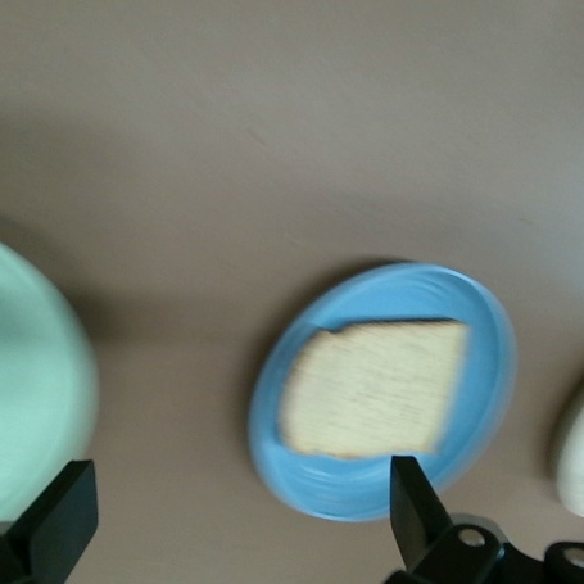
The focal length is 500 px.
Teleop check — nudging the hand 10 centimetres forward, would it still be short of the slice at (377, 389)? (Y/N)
Y
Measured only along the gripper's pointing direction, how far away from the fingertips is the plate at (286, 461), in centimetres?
Around 17 centimetres to go.
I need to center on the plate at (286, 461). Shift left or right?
The answer is right.
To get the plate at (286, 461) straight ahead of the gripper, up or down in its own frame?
It's down in the gripper's frame.
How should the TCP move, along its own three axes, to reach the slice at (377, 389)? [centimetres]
It's 8 centimetres to the right, 3 centimetres down and 18 centimetres forward in the gripper's frame.
